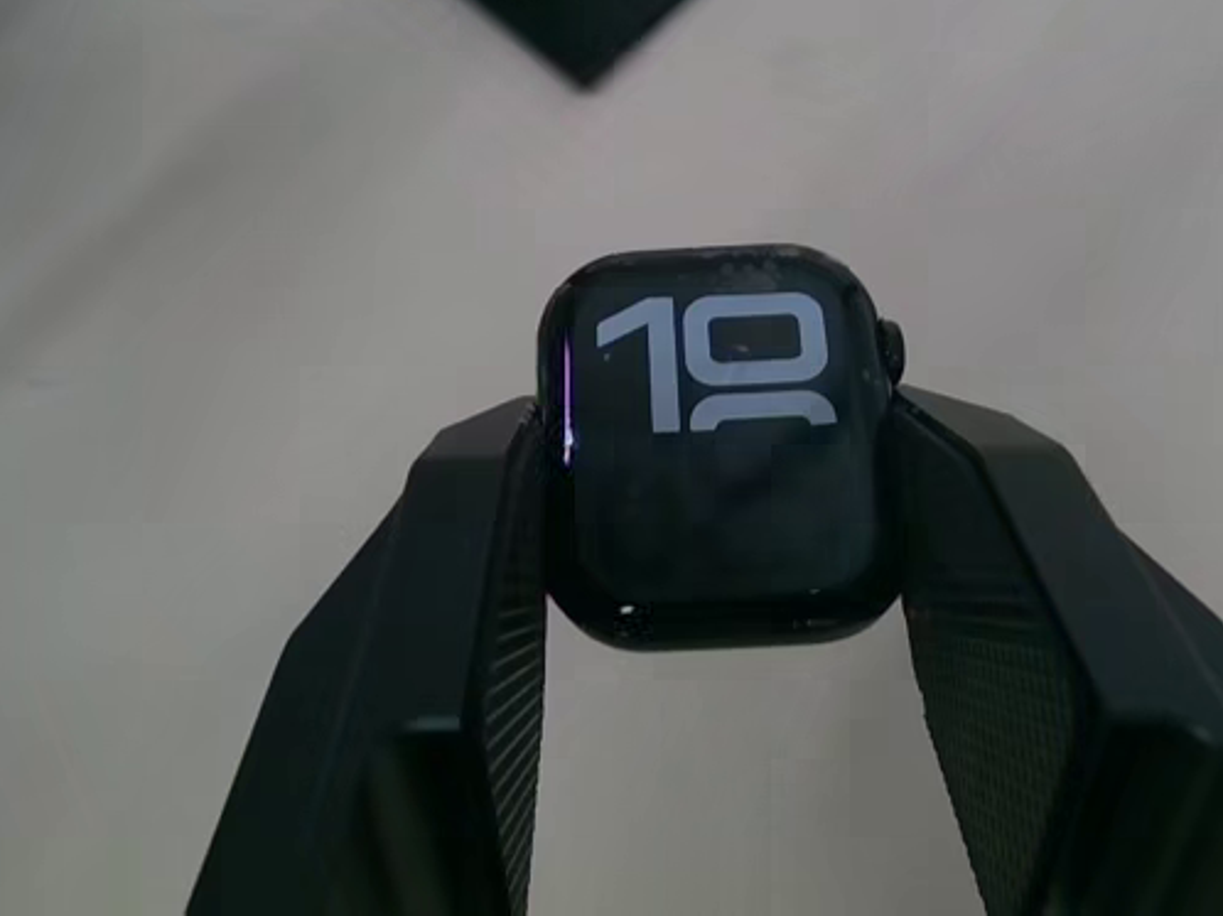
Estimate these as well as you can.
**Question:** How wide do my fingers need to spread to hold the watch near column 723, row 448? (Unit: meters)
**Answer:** Approx. 0.031 m.

